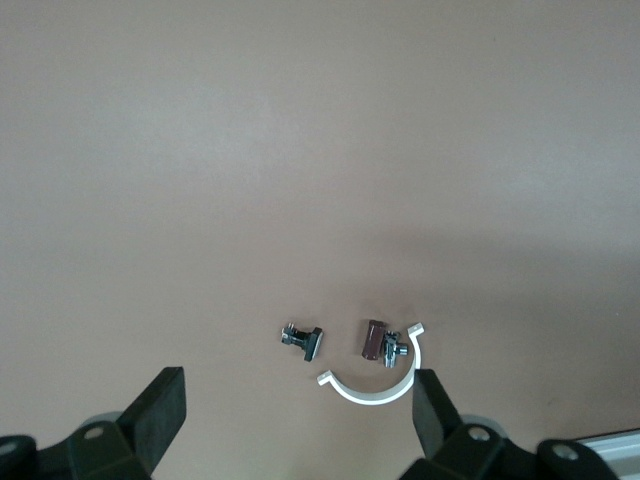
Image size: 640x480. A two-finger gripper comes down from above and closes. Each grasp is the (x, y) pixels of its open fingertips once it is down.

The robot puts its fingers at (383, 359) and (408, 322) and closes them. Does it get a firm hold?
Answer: No

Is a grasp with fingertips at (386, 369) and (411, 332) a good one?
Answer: No

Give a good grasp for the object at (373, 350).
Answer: [[375, 364], [400, 326]]

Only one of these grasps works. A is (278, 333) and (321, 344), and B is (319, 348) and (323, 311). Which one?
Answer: A

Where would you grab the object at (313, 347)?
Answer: [[308, 317], [309, 366]]

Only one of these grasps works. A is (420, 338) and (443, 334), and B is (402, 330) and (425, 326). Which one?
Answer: B

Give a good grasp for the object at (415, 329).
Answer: [[412, 319], [416, 366]]

